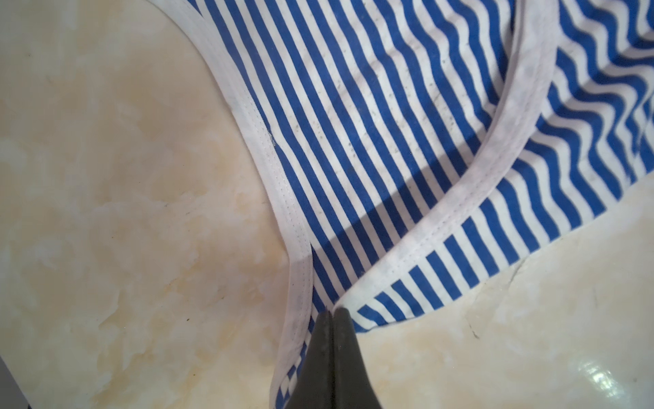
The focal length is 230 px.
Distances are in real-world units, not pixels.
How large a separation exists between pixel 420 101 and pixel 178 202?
0.135m

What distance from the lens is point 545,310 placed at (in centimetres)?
11.5

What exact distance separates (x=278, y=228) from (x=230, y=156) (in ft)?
0.146

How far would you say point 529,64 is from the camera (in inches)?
3.60

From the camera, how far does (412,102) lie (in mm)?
105

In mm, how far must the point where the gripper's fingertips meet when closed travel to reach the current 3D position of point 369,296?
25

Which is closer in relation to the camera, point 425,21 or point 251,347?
point 425,21

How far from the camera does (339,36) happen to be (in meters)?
0.108

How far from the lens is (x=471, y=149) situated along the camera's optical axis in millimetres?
102

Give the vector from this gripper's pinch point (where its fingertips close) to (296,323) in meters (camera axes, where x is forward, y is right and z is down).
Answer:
(0.027, -0.017, 0.012)

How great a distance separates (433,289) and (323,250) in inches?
2.26

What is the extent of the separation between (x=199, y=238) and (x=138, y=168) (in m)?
0.050

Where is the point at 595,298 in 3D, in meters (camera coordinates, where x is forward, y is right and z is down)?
(0.112, 0.131, 0.047)

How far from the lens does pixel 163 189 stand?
12.8 centimetres

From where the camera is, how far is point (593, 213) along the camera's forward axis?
100 mm

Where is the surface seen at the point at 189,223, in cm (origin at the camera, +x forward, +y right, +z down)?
(12.8, -7.9, 1.5)

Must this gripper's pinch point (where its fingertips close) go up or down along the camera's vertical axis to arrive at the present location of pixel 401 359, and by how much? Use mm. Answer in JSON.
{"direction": "down", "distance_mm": 31}

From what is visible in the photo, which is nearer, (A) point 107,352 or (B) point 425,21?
(B) point 425,21

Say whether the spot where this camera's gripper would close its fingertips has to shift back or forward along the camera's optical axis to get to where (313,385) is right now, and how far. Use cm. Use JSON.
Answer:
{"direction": "back", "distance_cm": 3.5}

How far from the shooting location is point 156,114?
0.414 feet

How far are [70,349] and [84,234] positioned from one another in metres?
0.068

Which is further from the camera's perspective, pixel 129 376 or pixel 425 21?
pixel 129 376

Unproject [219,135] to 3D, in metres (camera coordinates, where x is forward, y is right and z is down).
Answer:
(0.123, -0.060, -0.031)

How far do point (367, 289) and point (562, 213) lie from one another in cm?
9.3

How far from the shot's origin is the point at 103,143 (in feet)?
0.427
